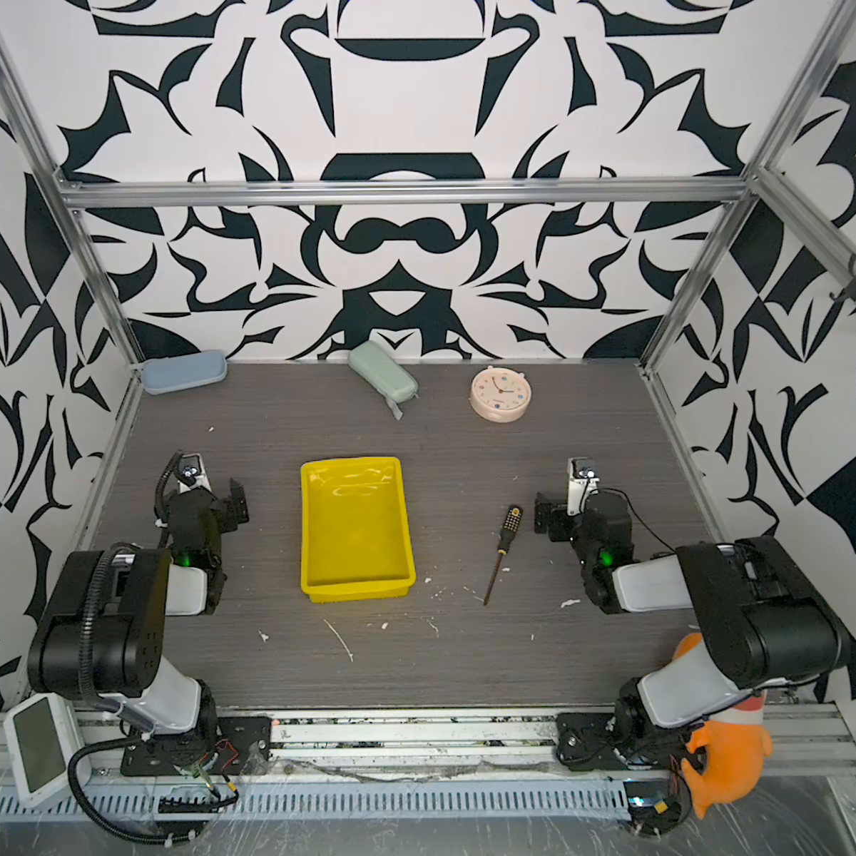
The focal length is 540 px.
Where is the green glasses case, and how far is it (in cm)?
(396, 387), 115.4 cm
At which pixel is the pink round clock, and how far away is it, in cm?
(498, 395), 114.3 cm
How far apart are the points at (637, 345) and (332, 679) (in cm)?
97.6
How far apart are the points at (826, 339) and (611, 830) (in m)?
0.75
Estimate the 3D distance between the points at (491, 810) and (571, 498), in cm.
44.8
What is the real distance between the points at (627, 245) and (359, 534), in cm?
76.3
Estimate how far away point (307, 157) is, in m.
0.93
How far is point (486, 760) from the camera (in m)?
0.74
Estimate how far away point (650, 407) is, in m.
1.19
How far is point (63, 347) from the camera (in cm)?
100.3
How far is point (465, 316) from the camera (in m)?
1.20
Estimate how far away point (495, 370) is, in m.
1.18
